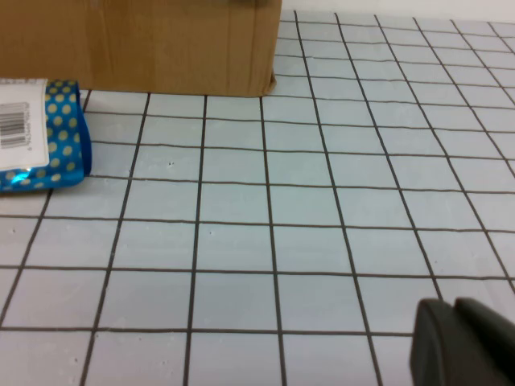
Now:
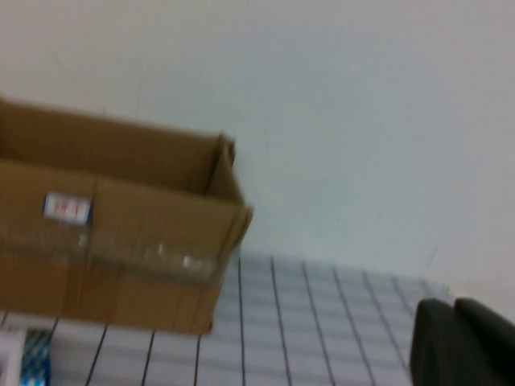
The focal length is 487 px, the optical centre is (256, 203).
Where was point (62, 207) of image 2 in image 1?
out of view
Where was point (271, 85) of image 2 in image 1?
out of view
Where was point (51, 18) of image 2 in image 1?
out of view
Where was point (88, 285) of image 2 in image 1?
[114, 36]
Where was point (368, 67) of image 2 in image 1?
out of view
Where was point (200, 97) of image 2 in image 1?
out of view
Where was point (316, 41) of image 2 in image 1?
out of view
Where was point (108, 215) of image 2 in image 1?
out of view
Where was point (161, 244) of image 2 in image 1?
out of view
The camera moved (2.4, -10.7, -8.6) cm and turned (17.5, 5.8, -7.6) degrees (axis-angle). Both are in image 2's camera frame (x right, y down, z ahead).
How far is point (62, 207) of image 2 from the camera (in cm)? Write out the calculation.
Match in image 1: out of view, so can't triangulate
Depth by eye ≈ 42.4 cm
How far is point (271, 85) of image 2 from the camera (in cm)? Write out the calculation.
Match in image 1: out of view, so can't triangulate
Depth by eye ≈ 58.9 cm
